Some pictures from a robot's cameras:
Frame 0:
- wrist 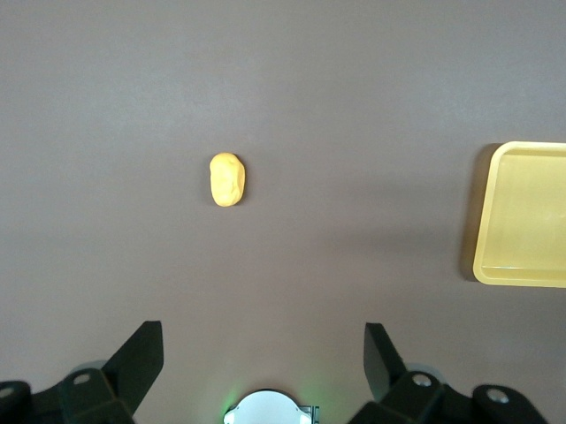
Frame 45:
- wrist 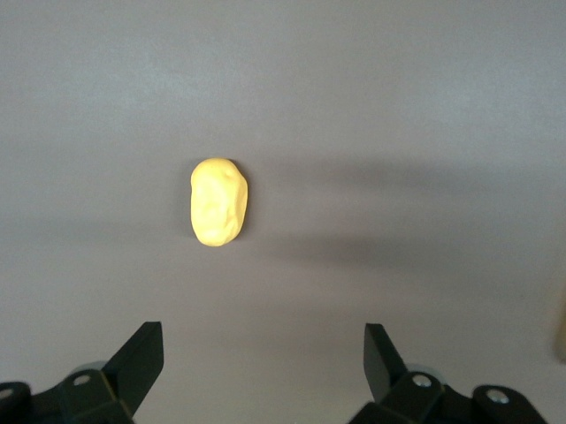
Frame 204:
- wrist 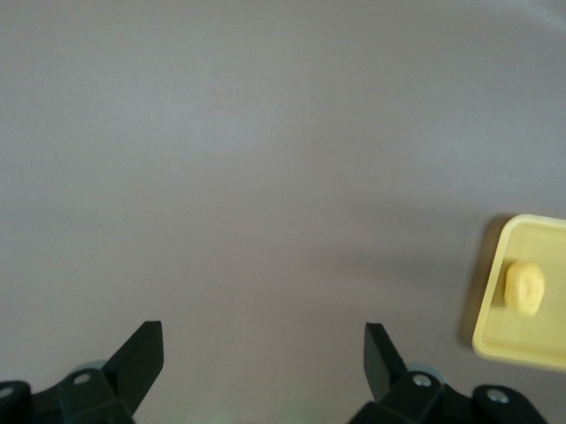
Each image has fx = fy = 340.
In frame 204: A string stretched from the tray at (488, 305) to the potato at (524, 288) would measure 6.3 centimetres.
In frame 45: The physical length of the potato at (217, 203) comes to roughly 9.0 centimetres.
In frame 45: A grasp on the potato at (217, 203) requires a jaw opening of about 5.7 centimetres.
